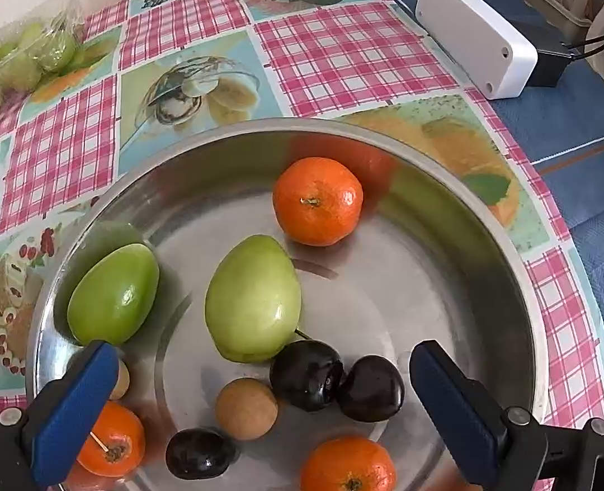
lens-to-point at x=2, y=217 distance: 196 millimetres
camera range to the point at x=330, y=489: 101 millimetres
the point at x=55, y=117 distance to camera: 230 millimetres
